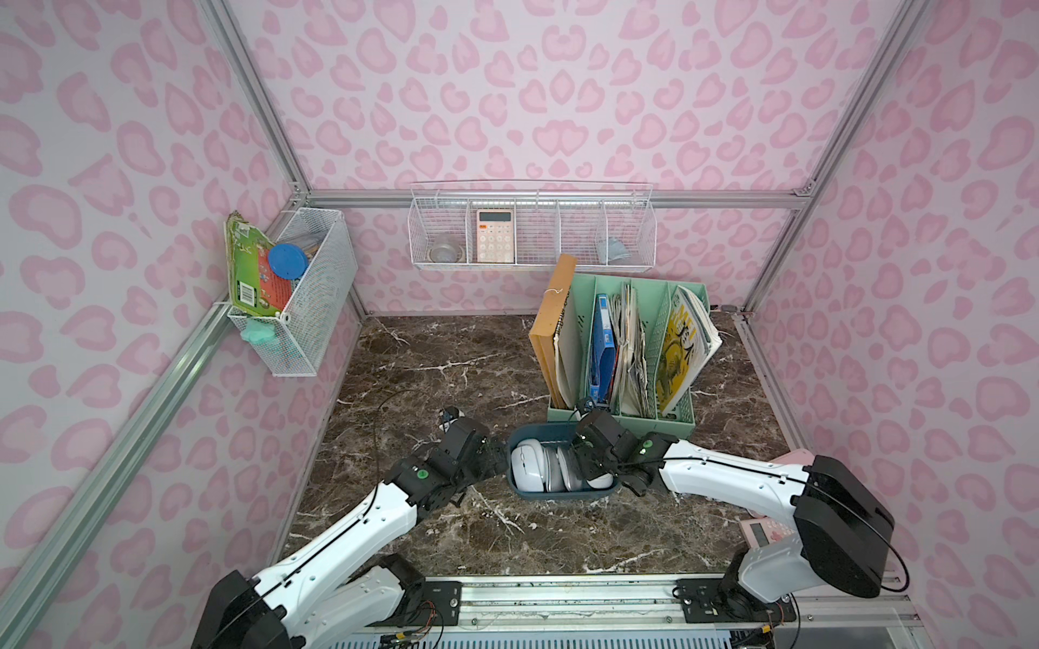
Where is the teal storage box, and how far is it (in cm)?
(545, 431), 95.1 cm
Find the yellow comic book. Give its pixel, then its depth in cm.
(695, 335), 84.4 cm
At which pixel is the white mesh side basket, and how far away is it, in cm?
(293, 340), 73.7 cm
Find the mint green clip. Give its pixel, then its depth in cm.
(257, 331), 64.2 cm
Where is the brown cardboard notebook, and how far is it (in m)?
(542, 335), 0.734 m
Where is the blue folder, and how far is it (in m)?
(602, 384), 0.974 m
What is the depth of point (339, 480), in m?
0.91
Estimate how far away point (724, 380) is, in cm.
106.7
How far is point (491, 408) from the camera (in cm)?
102.4
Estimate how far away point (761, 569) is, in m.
0.59
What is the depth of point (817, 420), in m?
0.99
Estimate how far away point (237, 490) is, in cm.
76.9
